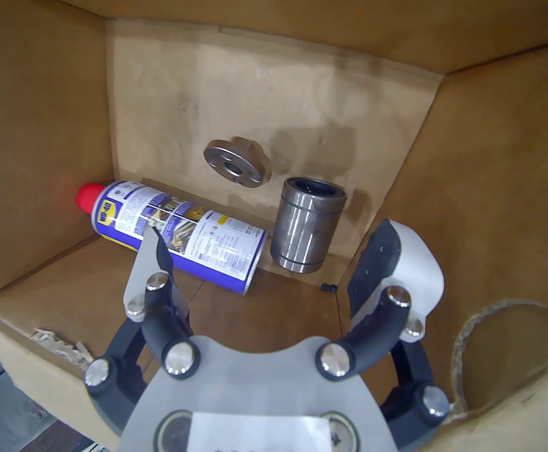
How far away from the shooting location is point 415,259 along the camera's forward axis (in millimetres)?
74

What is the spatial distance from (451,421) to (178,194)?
0.256 metres

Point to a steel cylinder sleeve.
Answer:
(305,224)

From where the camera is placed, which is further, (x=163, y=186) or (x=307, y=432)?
(x=163, y=186)

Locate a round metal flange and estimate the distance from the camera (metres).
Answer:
[236,162], 0.166 metres

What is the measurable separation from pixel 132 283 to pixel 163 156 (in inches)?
6.34

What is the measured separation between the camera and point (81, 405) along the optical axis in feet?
0.411

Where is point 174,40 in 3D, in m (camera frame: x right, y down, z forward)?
(-0.078, -0.153, 0.163)

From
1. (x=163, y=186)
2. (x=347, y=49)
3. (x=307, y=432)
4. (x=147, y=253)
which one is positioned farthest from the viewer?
(x=163, y=186)

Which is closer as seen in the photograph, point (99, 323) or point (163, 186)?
point (99, 323)

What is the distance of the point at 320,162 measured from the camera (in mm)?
182

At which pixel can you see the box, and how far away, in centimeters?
(275, 98), 16.8 centimeters

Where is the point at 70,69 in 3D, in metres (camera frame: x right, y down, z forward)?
(-0.168, -0.131, 0.159)

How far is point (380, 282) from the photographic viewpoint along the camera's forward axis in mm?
76

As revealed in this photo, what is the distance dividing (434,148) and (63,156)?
12.26 inches

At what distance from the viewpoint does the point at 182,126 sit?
0.194m

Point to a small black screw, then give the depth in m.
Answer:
(327, 288), 0.235 m

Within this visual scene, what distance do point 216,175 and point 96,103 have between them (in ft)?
0.458

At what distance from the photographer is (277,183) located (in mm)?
198

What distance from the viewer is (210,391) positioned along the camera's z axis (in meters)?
0.051

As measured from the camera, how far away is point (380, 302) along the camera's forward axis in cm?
6.9
